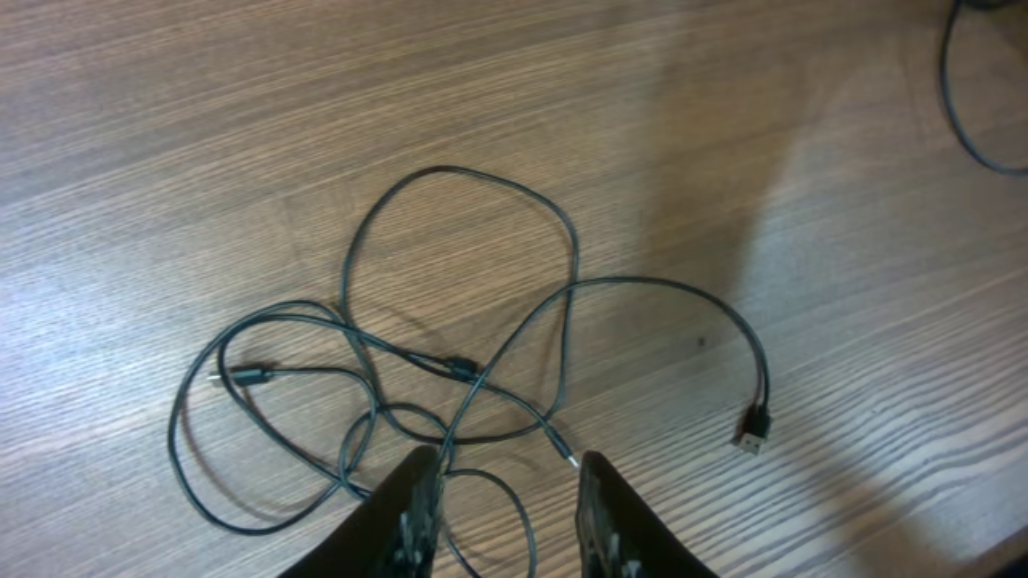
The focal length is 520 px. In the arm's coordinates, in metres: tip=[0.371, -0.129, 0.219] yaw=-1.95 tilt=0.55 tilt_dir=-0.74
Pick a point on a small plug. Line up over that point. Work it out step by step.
Small plug: pixel (758, 418)
Where the gripper would land: (435, 367)
Gap right in the picture ≈ 0.227 m
Gap up in the picture ≈ -0.040 m
Picture right, in the arm's axes = (cos(yaw), sin(yaw)) = (cos(-1.95), sin(-1.95)) = (-0.370, -0.929)
Picture up, in the arm's axes = (-sin(yaw), cos(yaw)) = (0.929, -0.370)
Move = gap right × picture right + gap up × picture up = 0.227 × (-0.370, -0.929) + (-0.040) × (0.929, -0.370) = (-0.121, -0.196) m
Goal = tip + move = (0.371, -0.129) + (-0.121, -0.196) = (0.250, -0.325) m
Length of the move = √((-0.121)² + (-0.196)²) = 0.230 m
Already lined up (within 0.02 m)? 0.230 ≥ 0.02, so no
